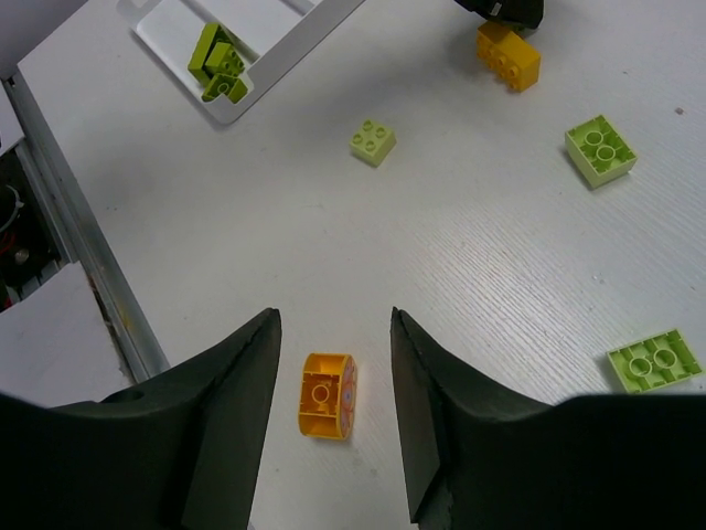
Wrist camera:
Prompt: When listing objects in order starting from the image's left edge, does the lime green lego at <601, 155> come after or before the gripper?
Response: after

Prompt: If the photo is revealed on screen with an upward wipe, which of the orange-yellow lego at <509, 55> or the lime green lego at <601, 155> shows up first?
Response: the lime green lego

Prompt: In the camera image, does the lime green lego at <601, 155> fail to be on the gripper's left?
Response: yes

